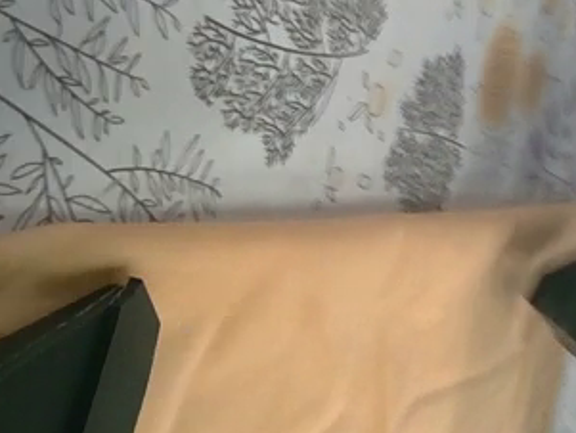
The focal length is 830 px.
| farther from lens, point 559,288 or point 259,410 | point 559,288 |
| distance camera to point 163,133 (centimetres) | 16 |
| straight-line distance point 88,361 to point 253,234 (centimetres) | 6 |
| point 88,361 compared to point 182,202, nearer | point 88,361 |
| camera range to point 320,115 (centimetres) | 20 |
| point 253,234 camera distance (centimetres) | 18 |
